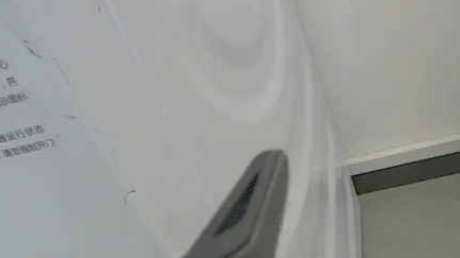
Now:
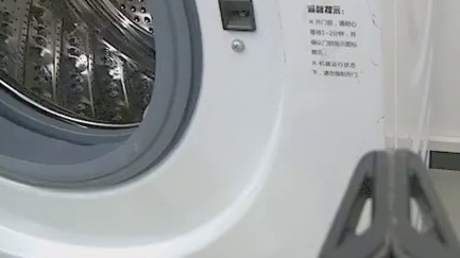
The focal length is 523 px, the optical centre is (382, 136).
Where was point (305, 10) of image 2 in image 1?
out of view
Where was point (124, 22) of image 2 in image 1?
out of view
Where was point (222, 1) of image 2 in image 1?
out of view
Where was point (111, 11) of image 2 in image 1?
out of view
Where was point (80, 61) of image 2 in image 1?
out of view
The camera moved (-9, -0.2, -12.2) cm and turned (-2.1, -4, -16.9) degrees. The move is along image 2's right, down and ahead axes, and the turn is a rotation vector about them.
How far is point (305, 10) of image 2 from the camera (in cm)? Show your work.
Same point in image 1: out of view, so can't triangulate
Depth ≈ 31.1 cm
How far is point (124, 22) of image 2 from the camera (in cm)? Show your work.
Same point in image 1: out of view, so can't triangulate
Depth ≈ 71.6 cm
